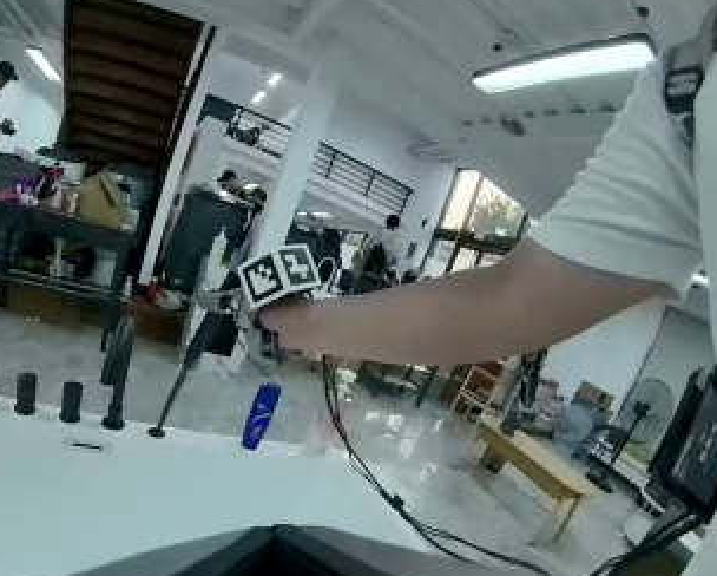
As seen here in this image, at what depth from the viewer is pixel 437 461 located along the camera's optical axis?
272.0 centimetres

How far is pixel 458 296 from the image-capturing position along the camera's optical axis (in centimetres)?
38.3

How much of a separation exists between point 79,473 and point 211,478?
0.930ft

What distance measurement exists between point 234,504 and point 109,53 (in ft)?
13.492

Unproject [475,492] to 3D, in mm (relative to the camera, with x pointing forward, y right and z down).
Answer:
(2445, 944, 1473)

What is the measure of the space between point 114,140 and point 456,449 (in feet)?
17.091

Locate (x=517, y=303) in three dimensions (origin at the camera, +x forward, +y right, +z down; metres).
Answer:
(0.359, 0.158, 0.012)

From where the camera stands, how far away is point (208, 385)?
2300mm

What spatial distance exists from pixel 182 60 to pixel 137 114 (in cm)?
94.4

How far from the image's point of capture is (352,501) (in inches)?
31.34

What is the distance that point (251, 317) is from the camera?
482 millimetres

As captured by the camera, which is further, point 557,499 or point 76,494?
point 557,499

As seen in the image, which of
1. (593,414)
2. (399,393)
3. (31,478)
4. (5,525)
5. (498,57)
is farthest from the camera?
(593,414)

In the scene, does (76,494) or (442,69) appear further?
(442,69)

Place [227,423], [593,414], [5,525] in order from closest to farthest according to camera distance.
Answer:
1. [5,525]
2. [227,423]
3. [593,414]

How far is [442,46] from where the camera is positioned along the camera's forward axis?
8.682 ft

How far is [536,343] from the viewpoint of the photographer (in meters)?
0.372

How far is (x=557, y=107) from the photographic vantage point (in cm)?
282.6

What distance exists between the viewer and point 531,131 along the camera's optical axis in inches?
121.50

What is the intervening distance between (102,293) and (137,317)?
392 mm

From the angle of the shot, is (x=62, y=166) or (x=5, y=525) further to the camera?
(x=62, y=166)

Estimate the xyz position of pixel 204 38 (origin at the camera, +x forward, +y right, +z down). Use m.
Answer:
(3.052, -1.350, -2.536)

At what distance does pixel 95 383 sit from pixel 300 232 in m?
2.315
